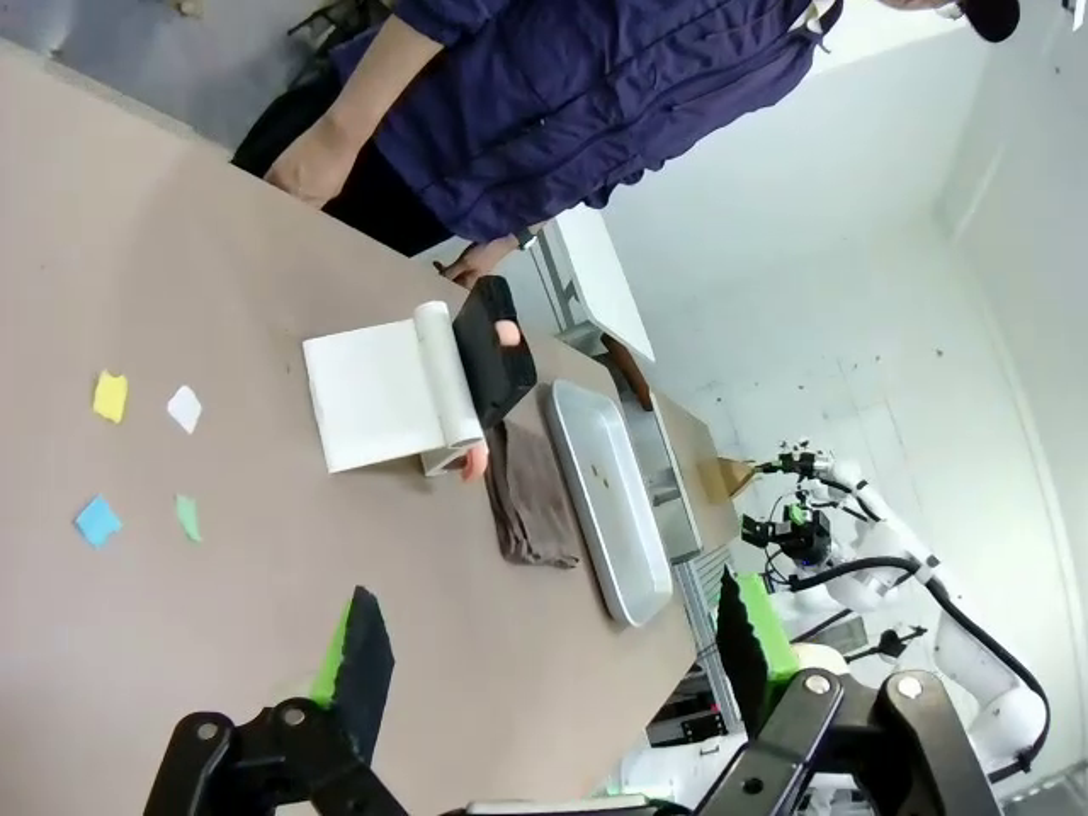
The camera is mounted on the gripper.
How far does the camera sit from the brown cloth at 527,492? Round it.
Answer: 68 cm
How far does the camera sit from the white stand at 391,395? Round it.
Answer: 43 cm
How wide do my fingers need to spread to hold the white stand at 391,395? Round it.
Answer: 11 cm
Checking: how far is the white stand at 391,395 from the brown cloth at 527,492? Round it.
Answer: 28 cm
